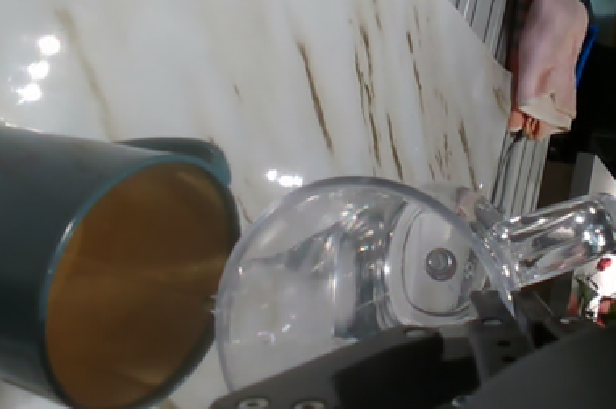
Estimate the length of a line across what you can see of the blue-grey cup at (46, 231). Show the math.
Actual size ~ 7.9 cm
Endpoints: (34, 390), (54, 135)
Apparent size = sqrt((54 - 34)**2 + (390 - 135)**2) = 256 px
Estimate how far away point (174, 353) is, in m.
0.253
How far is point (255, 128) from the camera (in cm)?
43.5
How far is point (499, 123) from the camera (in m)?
0.840
